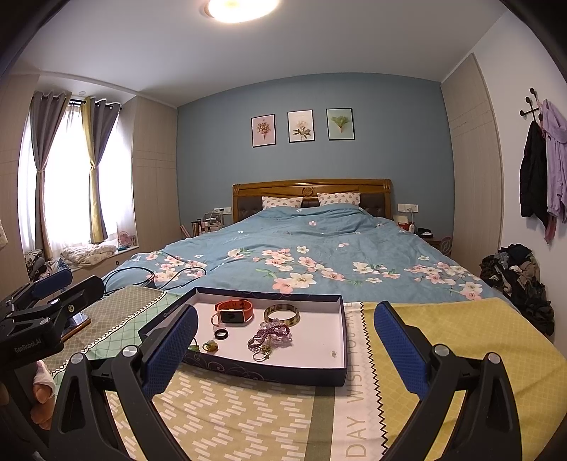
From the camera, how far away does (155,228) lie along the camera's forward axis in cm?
243.2

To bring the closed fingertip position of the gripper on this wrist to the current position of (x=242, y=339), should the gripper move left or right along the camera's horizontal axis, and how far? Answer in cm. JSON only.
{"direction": "left", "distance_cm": 6.6}

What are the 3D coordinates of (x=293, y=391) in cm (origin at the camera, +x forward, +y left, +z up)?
(20.8, -1.1, -16.7)

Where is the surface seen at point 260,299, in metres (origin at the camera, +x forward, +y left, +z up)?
(0.405, 0.045, -0.102)

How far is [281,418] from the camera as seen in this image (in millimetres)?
171

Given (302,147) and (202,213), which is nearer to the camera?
(302,147)

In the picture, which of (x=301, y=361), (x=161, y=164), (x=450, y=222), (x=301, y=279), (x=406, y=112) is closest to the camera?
(x=301, y=361)

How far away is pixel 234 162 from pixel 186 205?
0.950 meters

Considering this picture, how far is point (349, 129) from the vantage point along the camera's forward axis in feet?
6.926

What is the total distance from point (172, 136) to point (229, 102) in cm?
94.5

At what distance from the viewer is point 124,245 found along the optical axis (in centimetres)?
211.5

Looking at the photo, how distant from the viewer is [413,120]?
1883 millimetres

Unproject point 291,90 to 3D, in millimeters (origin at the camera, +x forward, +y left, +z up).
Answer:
(2143, -82, 1873)

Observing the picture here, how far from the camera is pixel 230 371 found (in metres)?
0.231

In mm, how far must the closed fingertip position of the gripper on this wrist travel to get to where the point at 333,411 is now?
152

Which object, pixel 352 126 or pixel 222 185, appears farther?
pixel 222 185

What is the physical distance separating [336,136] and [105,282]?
2.433m

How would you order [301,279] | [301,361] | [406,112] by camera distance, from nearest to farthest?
[301,361] → [301,279] → [406,112]

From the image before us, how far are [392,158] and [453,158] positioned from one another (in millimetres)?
818

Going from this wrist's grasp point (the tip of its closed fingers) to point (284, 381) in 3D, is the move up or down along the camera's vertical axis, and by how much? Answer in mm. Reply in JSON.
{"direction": "down", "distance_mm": 121}

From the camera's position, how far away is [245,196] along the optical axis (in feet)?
8.168

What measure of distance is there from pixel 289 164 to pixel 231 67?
136.6 cm

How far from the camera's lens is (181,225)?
290.6 centimetres

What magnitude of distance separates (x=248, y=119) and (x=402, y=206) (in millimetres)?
2094

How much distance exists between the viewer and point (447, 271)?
0.703 meters

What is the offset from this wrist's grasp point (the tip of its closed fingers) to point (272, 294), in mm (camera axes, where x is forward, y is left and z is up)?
(273, 24, -56)

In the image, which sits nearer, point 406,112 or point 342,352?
point 342,352
